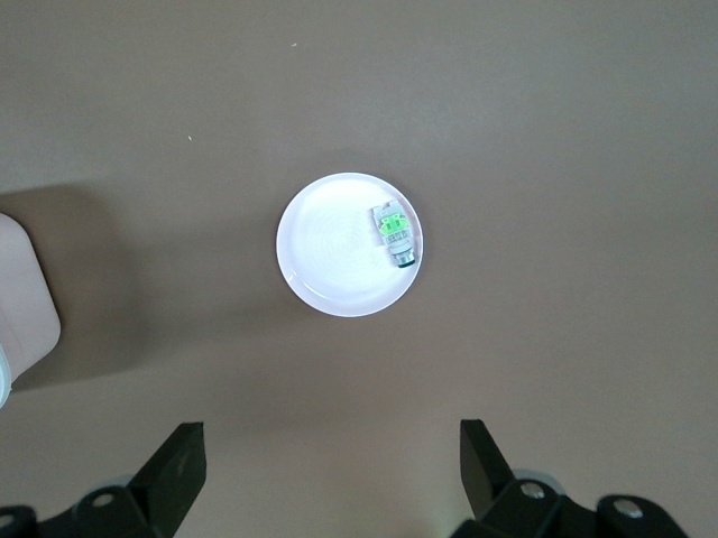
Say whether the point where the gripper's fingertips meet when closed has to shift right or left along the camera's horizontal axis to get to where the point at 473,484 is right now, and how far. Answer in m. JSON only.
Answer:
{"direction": "right", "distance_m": 0.046}

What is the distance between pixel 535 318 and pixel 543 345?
1.69 inches

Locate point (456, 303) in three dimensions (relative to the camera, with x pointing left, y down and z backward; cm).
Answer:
(-12.8, 4.4, -58.8)

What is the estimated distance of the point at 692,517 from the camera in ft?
2.252

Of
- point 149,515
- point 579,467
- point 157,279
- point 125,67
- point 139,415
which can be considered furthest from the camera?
point 579,467

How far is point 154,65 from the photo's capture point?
505mm

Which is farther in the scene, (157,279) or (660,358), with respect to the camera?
(660,358)

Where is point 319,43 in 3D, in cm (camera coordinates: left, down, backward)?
(5.0, -26.8, -50.7)

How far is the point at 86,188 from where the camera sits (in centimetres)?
53.4

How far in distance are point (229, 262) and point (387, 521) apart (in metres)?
0.463

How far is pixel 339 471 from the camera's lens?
641 mm

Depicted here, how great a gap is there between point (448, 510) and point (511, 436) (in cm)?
15.5

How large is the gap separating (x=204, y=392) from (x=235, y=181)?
29.6 cm

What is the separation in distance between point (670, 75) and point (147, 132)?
2.115 feet

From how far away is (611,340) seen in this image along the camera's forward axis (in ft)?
2.001

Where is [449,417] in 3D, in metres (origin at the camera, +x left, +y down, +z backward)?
(-0.127, 0.213, -0.628)

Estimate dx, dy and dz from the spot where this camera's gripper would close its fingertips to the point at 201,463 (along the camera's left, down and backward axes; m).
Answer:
(0.044, 0.006, 0.017)

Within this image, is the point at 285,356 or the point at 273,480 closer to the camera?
the point at 285,356

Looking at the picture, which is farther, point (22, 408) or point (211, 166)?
point (22, 408)

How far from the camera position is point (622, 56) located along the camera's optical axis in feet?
1.716

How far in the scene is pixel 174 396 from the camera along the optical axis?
60.3cm

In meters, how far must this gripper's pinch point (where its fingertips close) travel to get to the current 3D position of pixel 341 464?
0.527

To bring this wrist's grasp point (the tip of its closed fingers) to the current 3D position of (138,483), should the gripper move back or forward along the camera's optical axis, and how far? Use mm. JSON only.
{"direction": "back", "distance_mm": 49}

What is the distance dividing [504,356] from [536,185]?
0.783ft

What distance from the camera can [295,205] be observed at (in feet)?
1.764

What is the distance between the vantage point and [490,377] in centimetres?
61.6

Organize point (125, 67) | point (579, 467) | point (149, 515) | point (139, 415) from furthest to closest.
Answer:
point (579, 467)
point (139, 415)
point (125, 67)
point (149, 515)
